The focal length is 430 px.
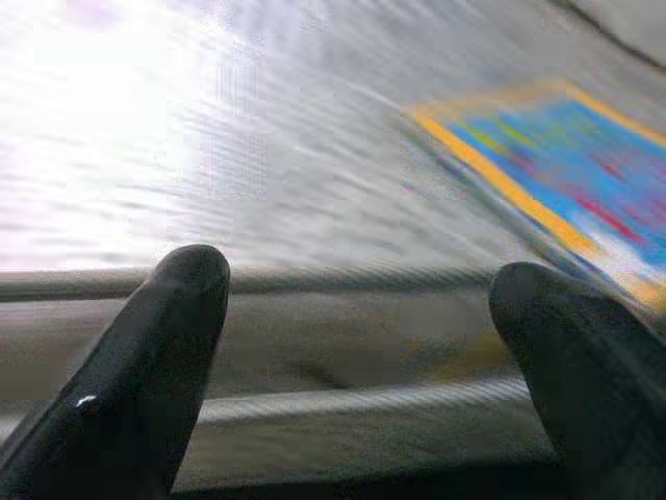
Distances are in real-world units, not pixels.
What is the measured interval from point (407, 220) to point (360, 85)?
0.482 ft

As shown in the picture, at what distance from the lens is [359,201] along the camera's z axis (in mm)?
218

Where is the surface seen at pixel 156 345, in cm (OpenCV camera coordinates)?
(-2.8, 1.5, 6.4)

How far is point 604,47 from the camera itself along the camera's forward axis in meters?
0.444

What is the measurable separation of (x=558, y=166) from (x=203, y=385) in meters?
0.235

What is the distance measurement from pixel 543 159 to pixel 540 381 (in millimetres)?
201

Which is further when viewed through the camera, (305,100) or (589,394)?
(305,100)

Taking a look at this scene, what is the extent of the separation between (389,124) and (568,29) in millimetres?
343

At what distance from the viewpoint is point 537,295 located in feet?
0.276

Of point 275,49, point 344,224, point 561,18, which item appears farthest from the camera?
point 561,18

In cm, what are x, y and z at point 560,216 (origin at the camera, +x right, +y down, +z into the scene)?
(11.0, -1.7, 21.0)

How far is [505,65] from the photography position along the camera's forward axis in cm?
37.2

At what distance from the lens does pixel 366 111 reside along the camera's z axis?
0.285 metres

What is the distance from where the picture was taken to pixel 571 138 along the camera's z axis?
0.895 feet

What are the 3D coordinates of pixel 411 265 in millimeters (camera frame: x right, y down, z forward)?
(33, 7, 191)

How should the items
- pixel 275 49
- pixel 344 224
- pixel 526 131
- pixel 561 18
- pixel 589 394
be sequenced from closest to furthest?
pixel 589 394 < pixel 344 224 < pixel 526 131 < pixel 275 49 < pixel 561 18

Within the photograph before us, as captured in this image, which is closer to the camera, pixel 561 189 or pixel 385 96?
pixel 561 189

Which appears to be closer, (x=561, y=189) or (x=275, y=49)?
(x=561, y=189)

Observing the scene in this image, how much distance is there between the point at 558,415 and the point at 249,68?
12.28 inches

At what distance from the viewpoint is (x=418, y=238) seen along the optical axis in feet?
0.668

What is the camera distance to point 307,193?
21.8 cm

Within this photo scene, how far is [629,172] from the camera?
25.0cm

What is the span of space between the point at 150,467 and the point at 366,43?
0.385 m
